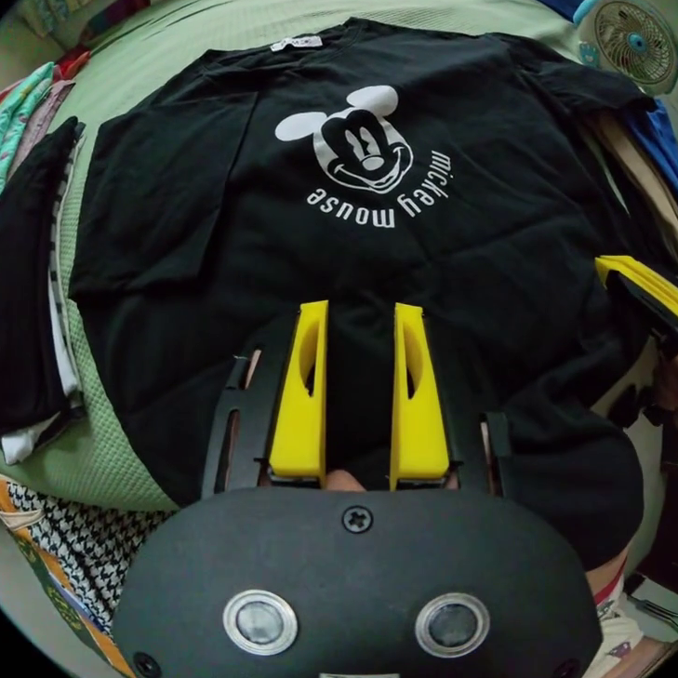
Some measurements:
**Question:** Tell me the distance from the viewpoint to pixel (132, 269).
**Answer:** 0.246 meters

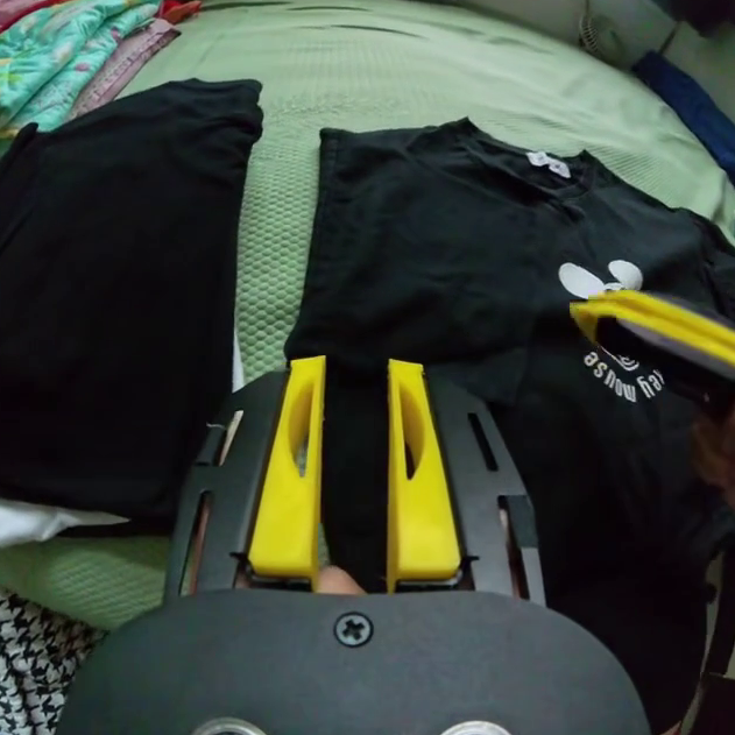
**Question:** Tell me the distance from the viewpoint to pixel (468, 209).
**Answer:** 0.360 meters

